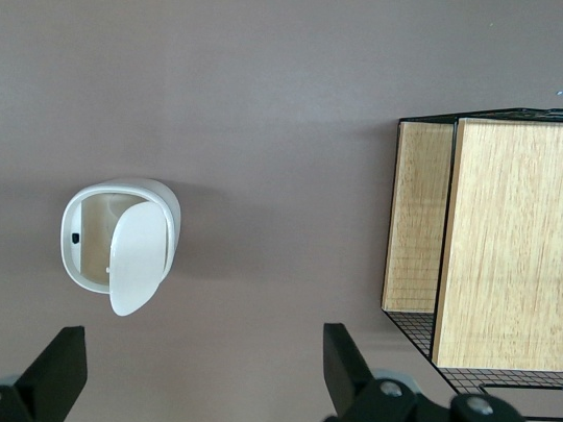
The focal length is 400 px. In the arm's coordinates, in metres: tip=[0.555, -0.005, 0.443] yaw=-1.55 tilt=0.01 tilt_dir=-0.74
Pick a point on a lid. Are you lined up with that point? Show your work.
Lid: at (138, 253)
Going straight down, the gripper lands at: (226, 183)
Error right in the image ≈ -0.100 m
Error up in the image ≈ -0.059 m
Image right, in the arm's axes = (cos(yaw), sin(yaw)) = (cos(-1.55), sin(-1.55)) = (0.021, -1.000)
Image up, in the arm's axes = (-sin(yaw), cos(yaw)) = (1.000, 0.021)
Move = error right · image right + error up · image up = -0.100 · (0.021, -1.000) + (-0.059) · (1.000, 0.021) = (-0.061, 0.099) m
Goal = tip + move = (0.555, -0.005) + (-0.061, 0.099) = (0.494, 0.094) m
Length of the move = √((-0.061)² + 0.099²) = 0.116 m
Lined up (within 0.02 m)? 0.116 ≥ 0.02, so no
